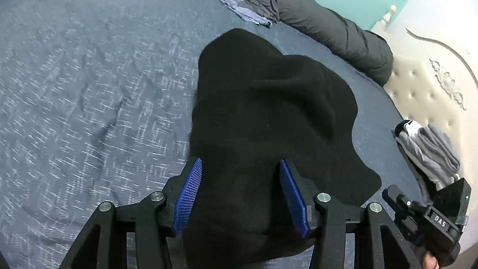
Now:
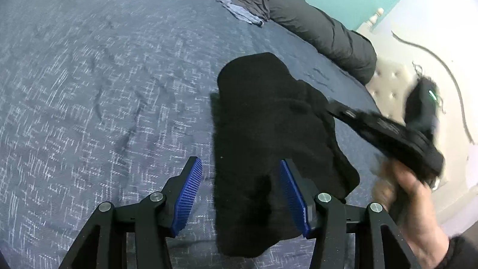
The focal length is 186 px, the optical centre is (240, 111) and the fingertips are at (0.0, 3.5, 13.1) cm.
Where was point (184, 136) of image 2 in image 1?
[166, 132]
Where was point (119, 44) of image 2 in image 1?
[111, 43]
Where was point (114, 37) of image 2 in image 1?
[109, 36]
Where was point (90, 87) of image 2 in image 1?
[78, 82]
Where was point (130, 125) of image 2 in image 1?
[109, 118]
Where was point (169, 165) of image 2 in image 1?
[146, 162]
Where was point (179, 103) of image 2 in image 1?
[165, 98]
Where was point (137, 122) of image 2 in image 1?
[117, 116]
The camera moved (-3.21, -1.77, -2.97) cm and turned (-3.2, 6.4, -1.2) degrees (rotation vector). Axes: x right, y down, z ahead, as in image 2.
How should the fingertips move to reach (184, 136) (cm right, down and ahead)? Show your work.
Match in image 1: (166, 132)
Lens distortion: small
Corrected for the turn = (166, 132) rotated by (3.2, -6.4, 1.2) degrees = (141, 121)
Shift in x = 141 - 184 = -43 px
Pixels from centre = 141 - 240 = -99 px
Depth = (focal length * move right - pixels from centre * move ahead) / shift = (186 * (-3.21) - (-99) * (-2.97)) / (-43) = (-597.06 - 294.03) / (-43) = -891.09 / (-43) = 20.7 cm
Right of the camera ≈ -6.5 cm
Down from the camera ≈ 2.9 cm
Offset = (right, down, depth) - fingertips = (-6.5, 2.9, 20.7) - (0.0, 3.5, 13.1) = (-6.5, -0.6, 7.6) cm
Would closing now pinch that exact spot? no
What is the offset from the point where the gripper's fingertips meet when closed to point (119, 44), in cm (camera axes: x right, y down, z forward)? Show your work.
Match in image 1: (111, 43)
Lens distortion: too large to triangulate
Depth ≈ 20.9 cm
Right of the camera ≈ -17.2 cm
Down from the camera ≈ -9.5 cm
Offset = (right, down, depth) - fingertips = (-17.2, -9.5, 20.9) - (0.0, 3.5, 13.1) = (-17.2, -13.0, 7.8) cm
Would closing now pinch that exact spot? no
